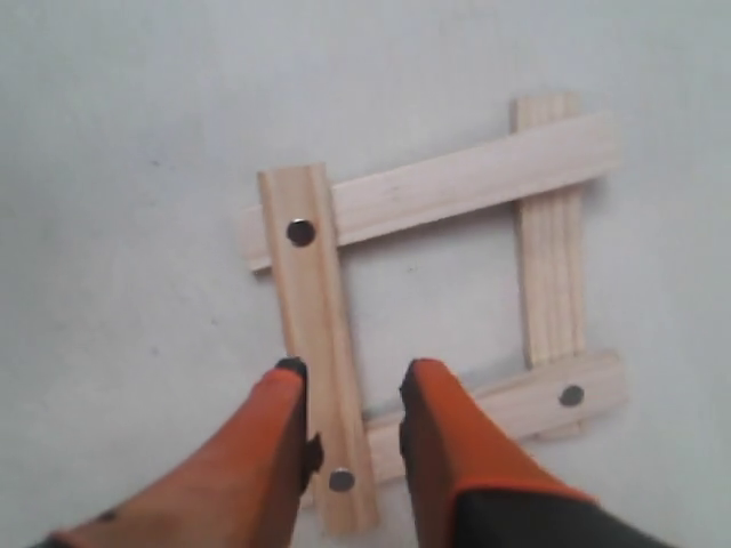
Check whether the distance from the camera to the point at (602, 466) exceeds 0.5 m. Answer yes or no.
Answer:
No
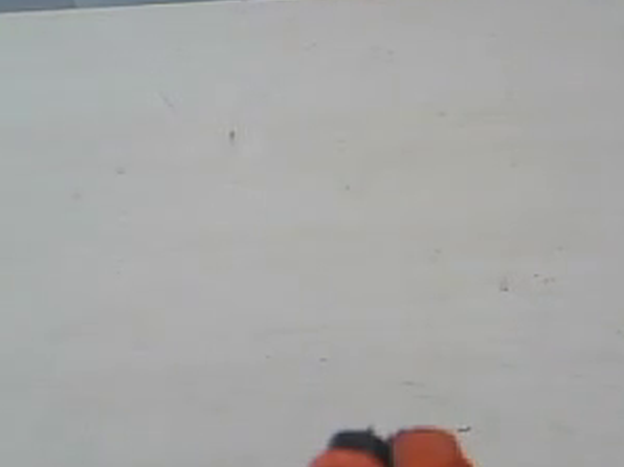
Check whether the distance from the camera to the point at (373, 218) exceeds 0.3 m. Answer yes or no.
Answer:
Yes
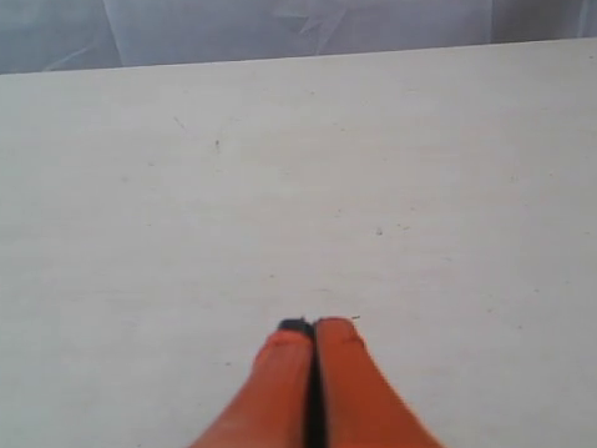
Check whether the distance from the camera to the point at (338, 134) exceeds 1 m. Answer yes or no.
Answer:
No
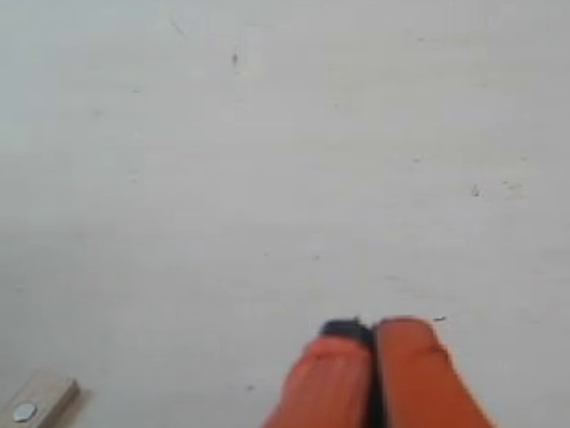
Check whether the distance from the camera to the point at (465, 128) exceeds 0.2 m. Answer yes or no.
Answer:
Yes
